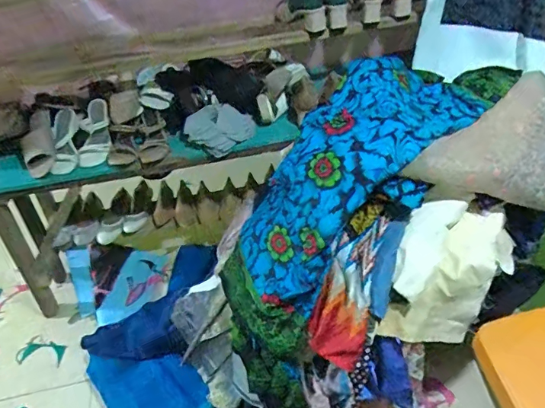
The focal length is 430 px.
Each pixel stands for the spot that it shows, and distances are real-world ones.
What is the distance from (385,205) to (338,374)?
1.382 feet

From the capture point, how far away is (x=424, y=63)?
48.95 inches

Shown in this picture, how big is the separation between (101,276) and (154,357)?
1.612 ft

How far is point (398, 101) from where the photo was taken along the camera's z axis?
35.84 inches

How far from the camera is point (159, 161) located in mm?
1275

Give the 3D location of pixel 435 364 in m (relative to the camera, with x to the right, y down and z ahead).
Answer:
(0.514, 0.510, 1.403)

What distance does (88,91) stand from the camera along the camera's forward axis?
1.323 meters

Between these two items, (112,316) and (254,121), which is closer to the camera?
(254,121)

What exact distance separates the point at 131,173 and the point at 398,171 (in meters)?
0.773

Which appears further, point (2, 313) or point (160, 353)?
point (2, 313)

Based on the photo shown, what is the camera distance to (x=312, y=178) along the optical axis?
3.043ft

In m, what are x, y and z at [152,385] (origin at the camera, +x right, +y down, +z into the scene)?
(-0.377, 0.572, 1.352)

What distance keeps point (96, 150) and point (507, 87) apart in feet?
3.516

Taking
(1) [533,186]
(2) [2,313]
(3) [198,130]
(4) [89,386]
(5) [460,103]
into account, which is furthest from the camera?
(2) [2,313]

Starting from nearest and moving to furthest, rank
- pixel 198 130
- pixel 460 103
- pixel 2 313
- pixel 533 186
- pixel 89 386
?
pixel 533 186, pixel 460 103, pixel 198 130, pixel 89 386, pixel 2 313

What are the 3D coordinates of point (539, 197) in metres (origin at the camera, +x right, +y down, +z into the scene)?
(0.525, -0.013, 0.885)

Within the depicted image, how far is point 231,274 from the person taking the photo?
46.76 inches

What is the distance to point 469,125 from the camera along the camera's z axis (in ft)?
3.032

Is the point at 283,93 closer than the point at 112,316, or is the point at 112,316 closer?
the point at 283,93

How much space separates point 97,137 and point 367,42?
85.1 cm

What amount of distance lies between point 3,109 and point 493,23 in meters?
1.380

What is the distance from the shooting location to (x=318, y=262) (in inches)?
35.43

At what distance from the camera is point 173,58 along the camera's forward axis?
1.342 m
